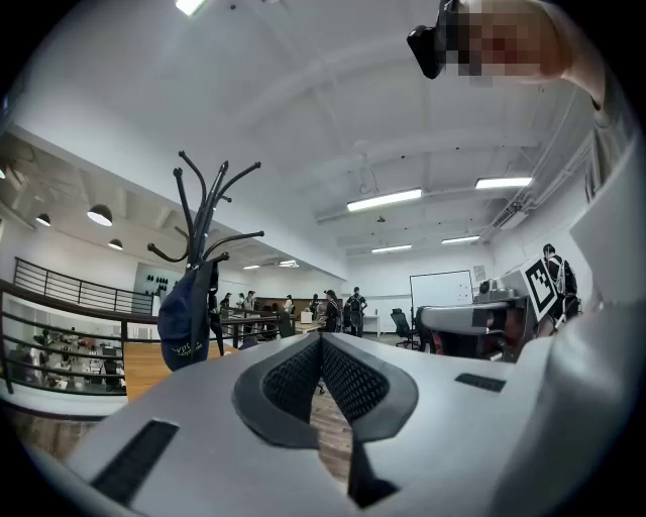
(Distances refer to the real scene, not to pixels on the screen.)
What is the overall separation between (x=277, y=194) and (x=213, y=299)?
2704mm

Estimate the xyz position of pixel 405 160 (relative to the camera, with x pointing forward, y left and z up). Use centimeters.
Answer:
(220.7, -147.2, 173.1)

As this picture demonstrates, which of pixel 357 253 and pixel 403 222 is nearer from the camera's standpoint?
pixel 403 222

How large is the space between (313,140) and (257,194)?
48.53 inches

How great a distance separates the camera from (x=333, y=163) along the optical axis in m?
2.44

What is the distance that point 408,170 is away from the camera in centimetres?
238.6

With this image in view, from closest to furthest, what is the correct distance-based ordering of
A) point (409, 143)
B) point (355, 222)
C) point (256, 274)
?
point (409, 143), point (355, 222), point (256, 274)

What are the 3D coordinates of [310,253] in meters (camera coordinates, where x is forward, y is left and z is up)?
(3.490, 0.256, 0.100)

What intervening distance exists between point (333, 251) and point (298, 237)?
1.70 m

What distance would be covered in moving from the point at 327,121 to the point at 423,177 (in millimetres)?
2071

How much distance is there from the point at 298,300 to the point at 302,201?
3507 millimetres

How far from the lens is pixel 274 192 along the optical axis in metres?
2.57

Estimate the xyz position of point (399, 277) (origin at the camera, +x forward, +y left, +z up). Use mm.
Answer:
(4732, -2589, -631)

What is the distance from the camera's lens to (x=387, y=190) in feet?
9.49

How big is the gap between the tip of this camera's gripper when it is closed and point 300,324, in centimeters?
333.6

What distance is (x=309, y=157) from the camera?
2333 millimetres

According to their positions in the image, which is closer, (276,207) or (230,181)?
(230,181)

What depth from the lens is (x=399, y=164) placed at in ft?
7.57

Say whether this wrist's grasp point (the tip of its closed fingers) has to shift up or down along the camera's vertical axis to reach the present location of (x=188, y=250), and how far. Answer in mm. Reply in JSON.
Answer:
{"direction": "up", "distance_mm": 73}

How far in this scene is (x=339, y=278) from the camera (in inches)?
198.36

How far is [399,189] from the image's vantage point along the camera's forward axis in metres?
2.82

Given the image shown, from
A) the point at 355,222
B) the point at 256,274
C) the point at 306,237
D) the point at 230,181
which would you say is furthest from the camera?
the point at 256,274

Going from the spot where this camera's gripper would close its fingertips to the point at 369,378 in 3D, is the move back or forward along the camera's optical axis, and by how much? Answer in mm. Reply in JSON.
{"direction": "back", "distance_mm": 50}

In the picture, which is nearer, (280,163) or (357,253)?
(280,163)

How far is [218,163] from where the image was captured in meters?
1.60

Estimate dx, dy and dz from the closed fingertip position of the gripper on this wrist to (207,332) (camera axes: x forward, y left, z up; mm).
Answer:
(182, 279, -124)

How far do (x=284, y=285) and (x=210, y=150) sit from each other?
477.3 centimetres
